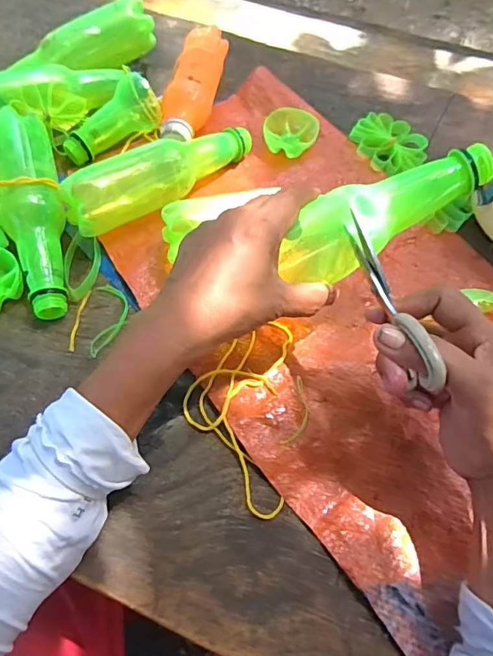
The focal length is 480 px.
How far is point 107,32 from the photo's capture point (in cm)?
51.3

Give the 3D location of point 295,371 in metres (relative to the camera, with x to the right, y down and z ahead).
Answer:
(0.037, 0.037, 0.390)

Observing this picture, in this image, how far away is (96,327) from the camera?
40.2 cm

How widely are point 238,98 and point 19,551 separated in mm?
497

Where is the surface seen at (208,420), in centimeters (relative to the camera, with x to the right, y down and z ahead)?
(-3.1, 7.3, 36.7)

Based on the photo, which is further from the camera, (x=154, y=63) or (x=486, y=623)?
(x=154, y=63)

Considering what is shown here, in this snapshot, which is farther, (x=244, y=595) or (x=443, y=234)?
(x=443, y=234)

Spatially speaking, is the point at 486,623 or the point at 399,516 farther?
the point at 399,516

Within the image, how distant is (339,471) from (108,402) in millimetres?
182

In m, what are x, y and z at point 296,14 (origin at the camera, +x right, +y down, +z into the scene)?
(0.110, -0.736, 1.199)

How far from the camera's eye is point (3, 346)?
1.258ft

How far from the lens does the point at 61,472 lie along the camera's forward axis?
0.267m

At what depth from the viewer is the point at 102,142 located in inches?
19.13

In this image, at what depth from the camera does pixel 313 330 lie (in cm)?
41.2

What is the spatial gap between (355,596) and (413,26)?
217.7 cm

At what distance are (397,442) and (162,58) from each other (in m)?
0.508

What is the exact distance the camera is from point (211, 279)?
11.57 inches

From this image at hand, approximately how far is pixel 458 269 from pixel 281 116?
0.774ft

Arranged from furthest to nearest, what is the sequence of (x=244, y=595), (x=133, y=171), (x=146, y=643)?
(x=146, y=643)
(x=133, y=171)
(x=244, y=595)

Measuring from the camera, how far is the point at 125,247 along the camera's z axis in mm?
435

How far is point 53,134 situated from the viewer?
1.572 feet

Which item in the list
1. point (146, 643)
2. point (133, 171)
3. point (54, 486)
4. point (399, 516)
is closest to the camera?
point (54, 486)

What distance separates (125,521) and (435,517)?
0.222 metres
